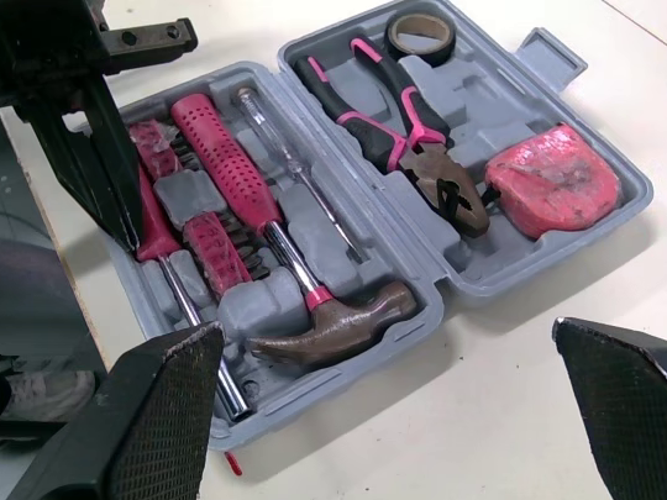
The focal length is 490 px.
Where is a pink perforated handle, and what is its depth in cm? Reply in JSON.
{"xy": [230, 167], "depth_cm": 25.1}
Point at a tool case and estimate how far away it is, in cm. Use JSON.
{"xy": [497, 95], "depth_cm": 27.8}
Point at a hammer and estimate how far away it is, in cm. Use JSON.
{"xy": [342, 332], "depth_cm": 20.9}
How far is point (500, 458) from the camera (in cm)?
19.7
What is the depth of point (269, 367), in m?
0.21
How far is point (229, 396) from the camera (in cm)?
20.2
